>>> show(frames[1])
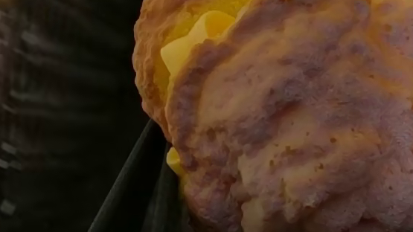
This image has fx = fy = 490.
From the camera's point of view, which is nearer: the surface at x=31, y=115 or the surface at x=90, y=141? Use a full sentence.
Between the surface at x=31, y=115 and the surface at x=90, y=141, the one closer to the camera is the surface at x=31, y=115.

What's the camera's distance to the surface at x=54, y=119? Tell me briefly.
The camera depth at the surface at x=54, y=119 is 21.8 cm.

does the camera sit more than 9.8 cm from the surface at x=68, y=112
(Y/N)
Y

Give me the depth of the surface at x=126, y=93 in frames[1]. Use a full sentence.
The surface at x=126, y=93 in frames[1] has a depth from the camera of 27.2 cm.

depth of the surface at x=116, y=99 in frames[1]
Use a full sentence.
The distance between the camera and the surface at x=116, y=99 in frames[1] comes out to 26.5 cm.

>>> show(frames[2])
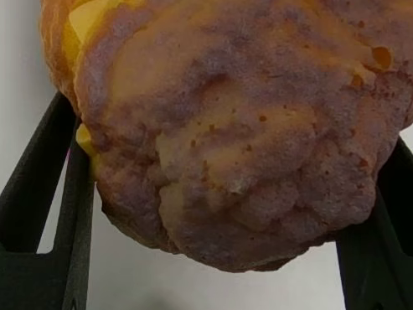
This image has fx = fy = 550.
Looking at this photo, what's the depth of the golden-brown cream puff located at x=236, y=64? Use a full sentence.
In this image, the depth of the golden-brown cream puff located at x=236, y=64 is roughly 8.8 cm.

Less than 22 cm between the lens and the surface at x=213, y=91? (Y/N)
Y

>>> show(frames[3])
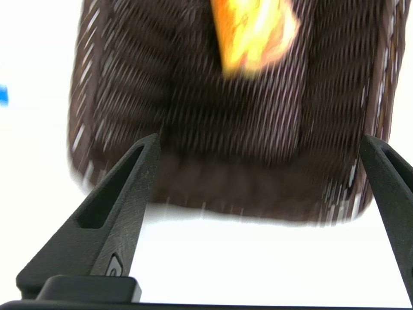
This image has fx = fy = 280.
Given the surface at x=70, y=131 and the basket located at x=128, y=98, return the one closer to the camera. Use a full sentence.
Between the surface at x=70, y=131 and the basket located at x=128, y=98, the lens is nearest to the surface at x=70, y=131.

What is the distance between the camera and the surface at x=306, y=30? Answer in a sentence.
The distance between the camera and the surface at x=306, y=30 comes out to 27.5 cm.

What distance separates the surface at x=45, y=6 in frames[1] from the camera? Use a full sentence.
Relative to the camera, the surface at x=45, y=6 in frames[1] sits at a depth of 19.9 cm.

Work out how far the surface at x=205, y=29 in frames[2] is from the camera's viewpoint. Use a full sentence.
The surface at x=205, y=29 in frames[2] sits 8.8 cm from the camera.

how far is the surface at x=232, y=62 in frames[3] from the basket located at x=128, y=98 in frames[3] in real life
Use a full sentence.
The direct distance between the basket located at x=128, y=98 in frames[3] and the surface at x=232, y=62 in frames[3] works out to 9.5 cm.

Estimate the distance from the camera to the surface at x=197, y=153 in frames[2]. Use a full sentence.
Looking through the camera, the surface at x=197, y=153 in frames[2] is about 8.9 cm away.

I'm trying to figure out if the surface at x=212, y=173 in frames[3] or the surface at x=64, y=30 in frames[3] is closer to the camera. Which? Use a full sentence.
Between the surface at x=212, y=173 in frames[3] and the surface at x=64, y=30 in frames[3], the one closer to the camera is the surface at x=212, y=173 in frames[3].

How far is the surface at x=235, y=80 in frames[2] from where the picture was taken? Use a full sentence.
Measured from the camera, the surface at x=235, y=80 in frames[2] is 8.9 cm away.

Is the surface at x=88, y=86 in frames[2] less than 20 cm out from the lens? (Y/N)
Y

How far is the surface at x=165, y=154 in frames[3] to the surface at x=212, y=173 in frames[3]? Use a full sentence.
Between the surface at x=165, y=154 in frames[3] and the surface at x=212, y=173 in frames[3], the distance is 5.3 cm.

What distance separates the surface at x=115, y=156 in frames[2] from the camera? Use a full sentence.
The camera depth at the surface at x=115, y=156 in frames[2] is 9.7 cm.

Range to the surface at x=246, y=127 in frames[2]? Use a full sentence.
In camera coordinates, the surface at x=246, y=127 in frames[2] has a depth of 8.8 cm.

